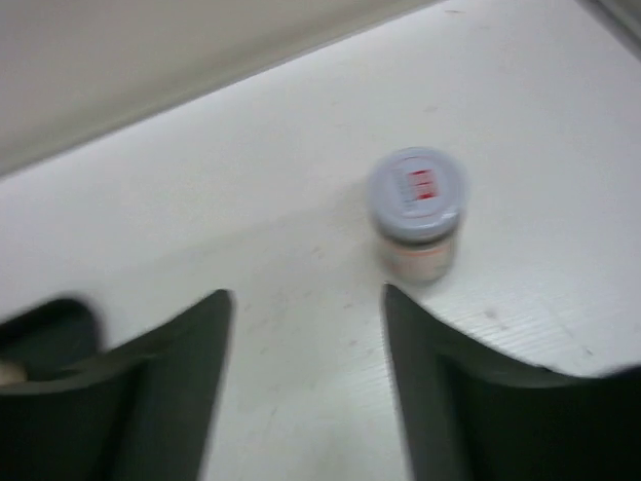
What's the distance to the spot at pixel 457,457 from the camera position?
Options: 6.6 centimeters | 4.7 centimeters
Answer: 6.6 centimeters
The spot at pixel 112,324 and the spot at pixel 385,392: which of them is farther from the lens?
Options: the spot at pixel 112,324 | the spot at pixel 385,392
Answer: the spot at pixel 112,324
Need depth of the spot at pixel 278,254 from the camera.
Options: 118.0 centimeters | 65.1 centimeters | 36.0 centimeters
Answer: 36.0 centimeters
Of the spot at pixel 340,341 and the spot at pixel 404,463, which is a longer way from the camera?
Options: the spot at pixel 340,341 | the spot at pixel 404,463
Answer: the spot at pixel 340,341
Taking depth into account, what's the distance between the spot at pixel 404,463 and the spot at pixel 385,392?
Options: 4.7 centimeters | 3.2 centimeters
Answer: 4.7 centimeters
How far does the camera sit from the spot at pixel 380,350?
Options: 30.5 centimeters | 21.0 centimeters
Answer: 30.5 centimeters
